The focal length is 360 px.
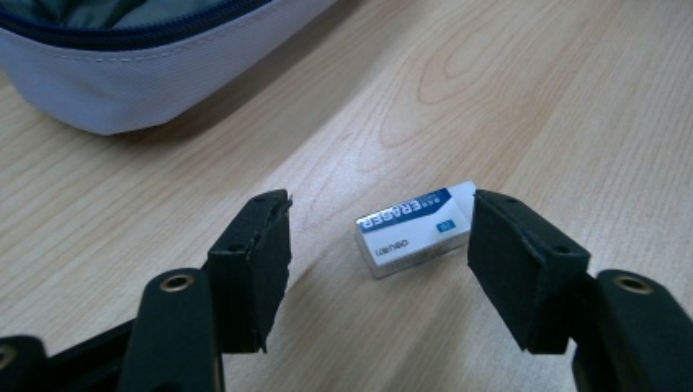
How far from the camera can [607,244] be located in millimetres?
120

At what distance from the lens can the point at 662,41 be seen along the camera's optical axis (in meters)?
0.175

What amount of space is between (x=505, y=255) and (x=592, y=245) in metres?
0.064

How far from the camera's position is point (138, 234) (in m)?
0.123

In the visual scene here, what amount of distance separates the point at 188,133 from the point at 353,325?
0.336 feet

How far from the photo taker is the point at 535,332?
0.069 metres

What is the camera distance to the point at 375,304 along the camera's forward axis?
11.0 cm

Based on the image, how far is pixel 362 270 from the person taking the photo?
11.6cm

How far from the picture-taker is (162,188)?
13.3 centimetres

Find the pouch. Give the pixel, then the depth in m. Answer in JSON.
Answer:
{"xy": [139, 57], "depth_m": 0.103}

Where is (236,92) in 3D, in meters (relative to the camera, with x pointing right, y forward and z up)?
(-0.050, 0.159, 0.047)

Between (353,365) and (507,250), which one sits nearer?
(507,250)

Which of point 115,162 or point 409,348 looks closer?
point 409,348

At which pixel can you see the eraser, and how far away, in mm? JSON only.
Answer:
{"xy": [415, 227], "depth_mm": 111}

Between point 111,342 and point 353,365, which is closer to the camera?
point 111,342

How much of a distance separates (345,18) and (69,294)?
17.0 cm

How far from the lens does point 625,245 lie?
0.120 metres

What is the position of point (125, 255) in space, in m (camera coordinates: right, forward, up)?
(-0.075, 0.119, -0.020)

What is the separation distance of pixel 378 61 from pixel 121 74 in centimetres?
10.8
